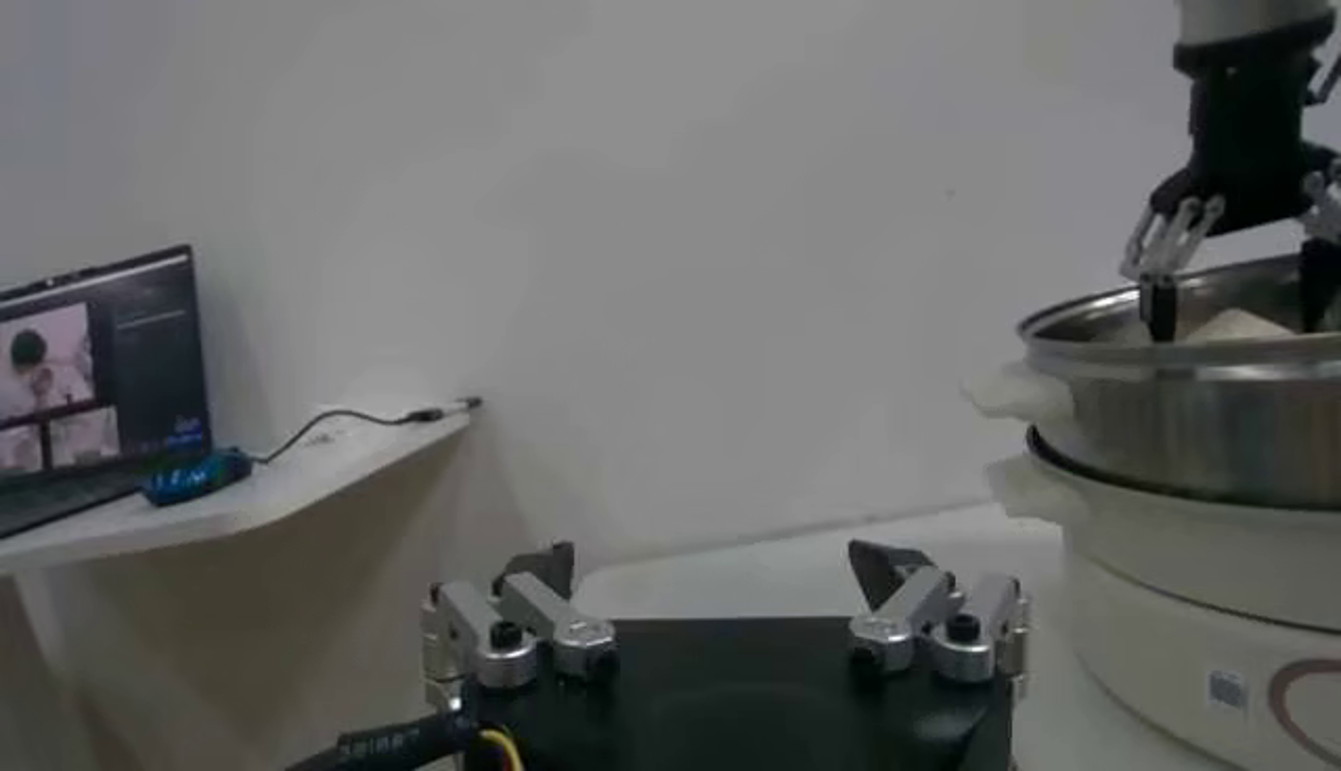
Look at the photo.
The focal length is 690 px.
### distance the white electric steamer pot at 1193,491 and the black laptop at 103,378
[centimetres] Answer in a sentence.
The black laptop at 103,378 lies at a distance from the white electric steamer pot at 1193,491 of about 103.9 centimetres.

